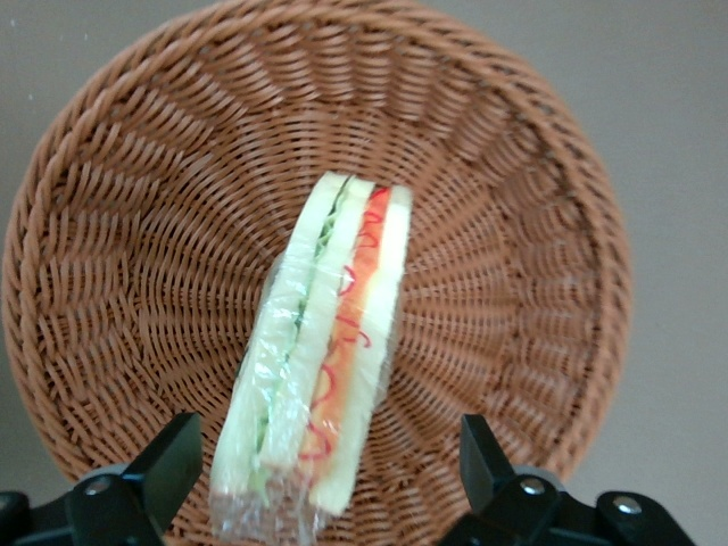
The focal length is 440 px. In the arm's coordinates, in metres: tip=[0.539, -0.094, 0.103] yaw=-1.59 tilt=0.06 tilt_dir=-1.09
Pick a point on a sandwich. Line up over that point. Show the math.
Sandwich: at (329, 341)
Going straight down, the gripper lands at: (334, 420)
Gap right in the picture ≈ -0.002 m
Gap up in the picture ≈ 0.028 m
Picture right, in the arm's axes = (cos(yaw), sin(yaw)) = (cos(-1.59), sin(-1.59)) = (-0.019, -1.000)
Picture up, in the arm's axes = (-sin(yaw), cos(yaw)) = (1.000, -0.019)
Move = gap right · picture right + gap up · picture up = -0.002 · (-0.019, -1.000) + 0.028 · (1.000, -0.019) = (0.028, 0.001) m
Goal = tip + move = (0.539, -0.094) + (0.028, 0.001) = (0.567, -0.093) m
Length of the move = √(0.028² + 0.001²) = 0.028 m
Lined up to begin with (within 0.02 m)? 0.028 ≥ 0.02, so no
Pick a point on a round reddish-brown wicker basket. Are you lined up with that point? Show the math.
Round reddish-brown wicker basket: at (512, 226)
Going straight down, the gripper lands at: (334, 420)
Gap right in the picture ≈ 0.099 m
Gap up in the picture ≈ 0.069 m
Picture right, in the arm's axes = (cos(yaw), sin(yaw)) = (cos(-1.59), sin(-1.59)) = (-0.019, -1.000)
Picture up, in the arm's axes = (-sin(yaw), cos(yaw)) = (1.000, -0.019)
Move = gap right · picture right + gap up · picture up = 0.099 · (-0.019, -1.000) + 0.069 · (1.000, -0.019) = (0.067, -0.100) m
Goal = tip + move = (0.539, -0.094) + (0.067, -0.100) = (0.606, -0.194) m
Length of the move = √(0.067² + (-0.100)²) = 0.120 m
Lined up (within 0.02 m)? 0.120 ≥ 0.02, so no
